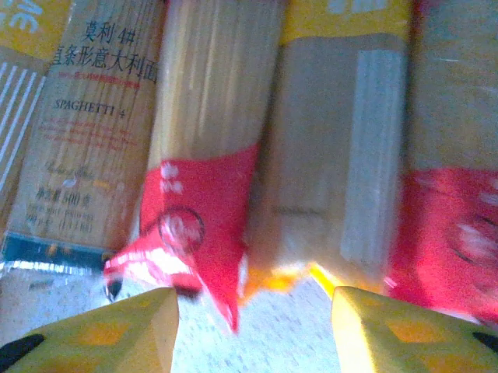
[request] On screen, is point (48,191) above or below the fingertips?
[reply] Above.
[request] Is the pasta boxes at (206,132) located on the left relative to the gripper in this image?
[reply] Yes.
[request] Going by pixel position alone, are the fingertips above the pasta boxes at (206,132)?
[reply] No.
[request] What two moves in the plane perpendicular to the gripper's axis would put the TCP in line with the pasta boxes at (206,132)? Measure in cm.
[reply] Left by 2.4 centimeters / up by 3.0 centimeters.
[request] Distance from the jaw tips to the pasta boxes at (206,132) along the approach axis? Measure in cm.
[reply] 8.3 centimeters.
